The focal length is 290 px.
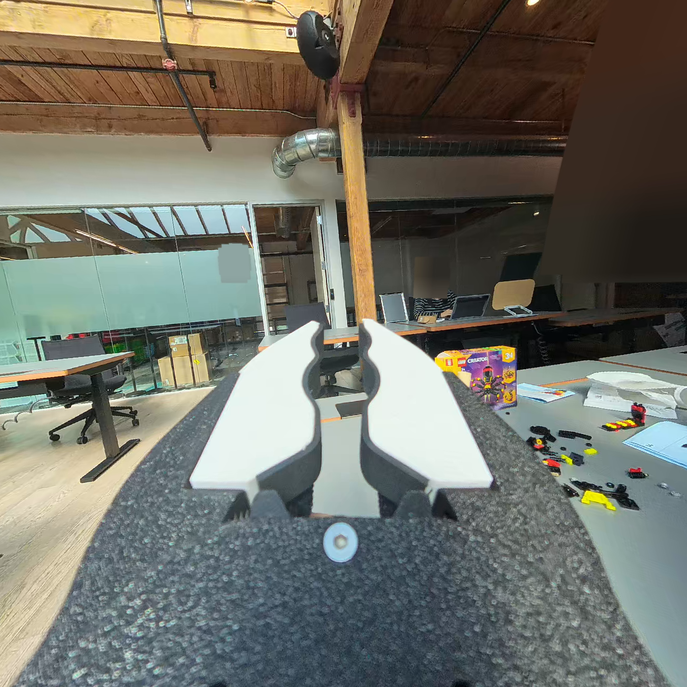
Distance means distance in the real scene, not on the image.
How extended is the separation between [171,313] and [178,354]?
58.1cm

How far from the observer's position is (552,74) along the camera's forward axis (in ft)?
9.921

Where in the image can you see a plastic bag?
(632, 390)

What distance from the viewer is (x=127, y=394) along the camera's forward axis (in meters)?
3.870

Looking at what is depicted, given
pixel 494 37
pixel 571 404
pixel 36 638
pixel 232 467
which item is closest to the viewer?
pixel 232 467

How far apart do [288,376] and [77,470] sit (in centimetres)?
283.5

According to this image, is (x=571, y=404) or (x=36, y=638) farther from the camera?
(x=36, y=638)

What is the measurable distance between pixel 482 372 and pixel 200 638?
0.694 m

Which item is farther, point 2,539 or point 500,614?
point 2,539

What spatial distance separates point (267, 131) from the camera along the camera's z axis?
366.7 cm

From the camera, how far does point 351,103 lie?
2620 millimetres

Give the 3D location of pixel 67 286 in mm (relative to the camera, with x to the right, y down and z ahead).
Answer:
(-3380, -702, 3524)

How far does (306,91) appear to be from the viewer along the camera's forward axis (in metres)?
3.360

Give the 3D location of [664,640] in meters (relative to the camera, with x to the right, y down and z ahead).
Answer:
(0.245, 0.226, 0.220)

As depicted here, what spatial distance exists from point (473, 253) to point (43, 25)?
5.031m

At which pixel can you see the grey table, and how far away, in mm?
(613, 557), 289 mm

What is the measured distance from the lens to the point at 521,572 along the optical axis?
46 mm

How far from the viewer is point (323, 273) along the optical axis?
13.772 ft

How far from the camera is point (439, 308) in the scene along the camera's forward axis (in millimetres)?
2788
